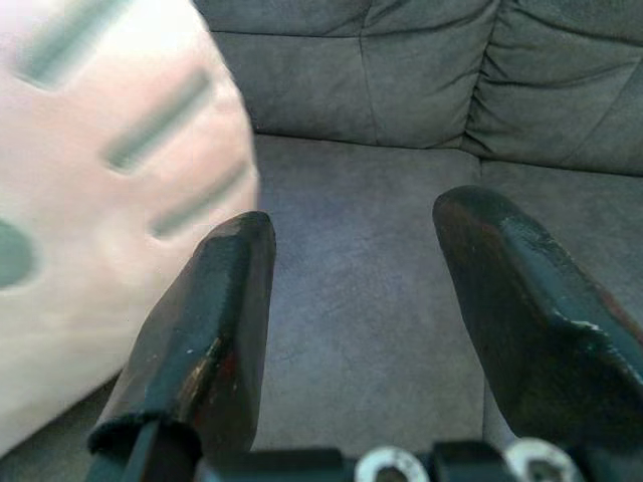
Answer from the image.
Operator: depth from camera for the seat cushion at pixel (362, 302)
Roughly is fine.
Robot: 36 centimeters
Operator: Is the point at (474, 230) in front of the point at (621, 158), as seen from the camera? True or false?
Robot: true
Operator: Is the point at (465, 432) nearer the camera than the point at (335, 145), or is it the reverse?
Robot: the point at (465, 432)
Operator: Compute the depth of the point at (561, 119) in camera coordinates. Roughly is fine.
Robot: 45 centimeters
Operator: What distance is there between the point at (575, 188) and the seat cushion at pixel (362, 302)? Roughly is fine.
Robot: 29 centimeters
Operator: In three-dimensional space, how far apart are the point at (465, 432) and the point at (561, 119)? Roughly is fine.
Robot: 35 centimeters
